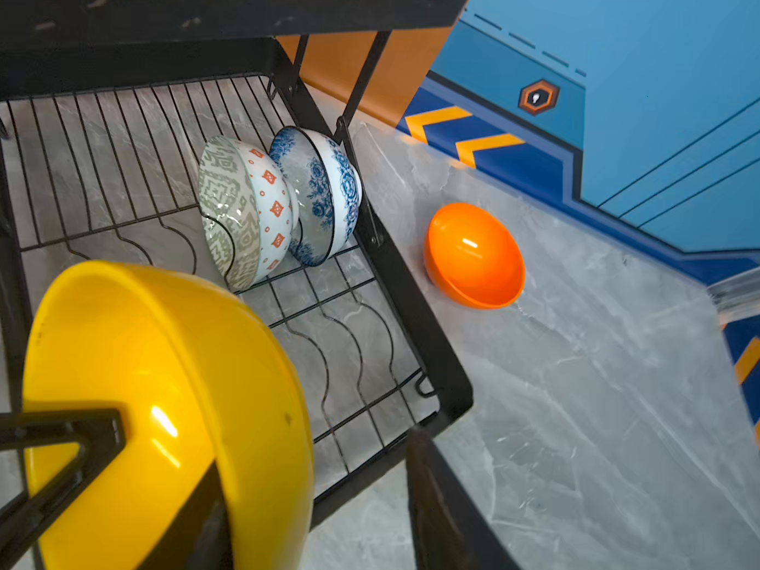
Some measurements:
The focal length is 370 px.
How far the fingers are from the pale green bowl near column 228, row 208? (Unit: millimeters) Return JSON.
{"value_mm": 288}
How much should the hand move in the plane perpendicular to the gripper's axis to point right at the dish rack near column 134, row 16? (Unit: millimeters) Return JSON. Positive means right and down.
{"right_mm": -66, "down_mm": -94}
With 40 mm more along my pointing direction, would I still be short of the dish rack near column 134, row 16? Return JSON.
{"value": true}
